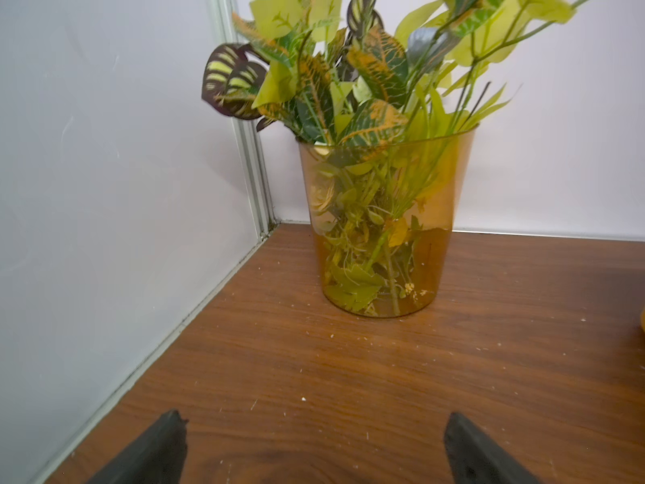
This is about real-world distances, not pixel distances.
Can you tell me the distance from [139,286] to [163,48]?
10.38 inches

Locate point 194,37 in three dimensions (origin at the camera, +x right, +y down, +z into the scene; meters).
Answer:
(-0.172, -0.255, 0.364)

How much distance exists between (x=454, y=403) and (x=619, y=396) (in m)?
0.115

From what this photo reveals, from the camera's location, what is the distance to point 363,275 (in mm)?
277

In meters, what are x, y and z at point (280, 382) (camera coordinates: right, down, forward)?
(-0.037, 0.115, 0.231)

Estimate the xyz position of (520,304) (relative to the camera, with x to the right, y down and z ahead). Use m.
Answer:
(0.201, 0.060, 0.284)

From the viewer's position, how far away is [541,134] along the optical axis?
396 millimetres

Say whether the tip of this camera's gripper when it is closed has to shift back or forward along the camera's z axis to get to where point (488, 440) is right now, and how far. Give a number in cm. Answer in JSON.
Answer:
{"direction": "back", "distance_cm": 1.7}

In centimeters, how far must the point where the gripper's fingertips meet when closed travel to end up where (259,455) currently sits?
13.3

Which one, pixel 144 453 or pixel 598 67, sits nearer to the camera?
pixel 144 453

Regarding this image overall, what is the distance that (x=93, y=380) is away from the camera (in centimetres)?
25.0

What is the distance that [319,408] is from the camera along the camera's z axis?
8.24 inches

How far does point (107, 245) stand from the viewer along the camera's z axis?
266 millimetres

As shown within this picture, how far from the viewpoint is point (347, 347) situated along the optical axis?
0.845 ft

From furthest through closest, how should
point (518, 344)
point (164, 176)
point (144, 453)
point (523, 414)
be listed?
point (164, 176), point (518, 344), point (523, 414), point (144, 453)

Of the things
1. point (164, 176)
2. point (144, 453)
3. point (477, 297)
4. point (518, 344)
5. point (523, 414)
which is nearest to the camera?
point (144, 453)

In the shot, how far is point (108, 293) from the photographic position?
267mm

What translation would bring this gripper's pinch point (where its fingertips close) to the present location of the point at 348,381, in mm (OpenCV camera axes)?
(26, 57, 134)

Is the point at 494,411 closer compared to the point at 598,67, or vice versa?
the point at 494,411

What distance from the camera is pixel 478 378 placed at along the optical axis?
8.67 inches

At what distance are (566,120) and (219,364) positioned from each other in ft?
1.683

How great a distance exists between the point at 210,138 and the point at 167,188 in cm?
10.9

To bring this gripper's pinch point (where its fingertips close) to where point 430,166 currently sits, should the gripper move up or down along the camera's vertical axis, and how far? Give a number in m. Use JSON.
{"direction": "up", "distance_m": 0.112}

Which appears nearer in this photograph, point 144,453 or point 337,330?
point 144,453

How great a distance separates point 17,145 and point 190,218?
17.9 centimetres

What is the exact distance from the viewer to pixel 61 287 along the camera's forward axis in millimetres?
230

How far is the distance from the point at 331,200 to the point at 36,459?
12.79 inches
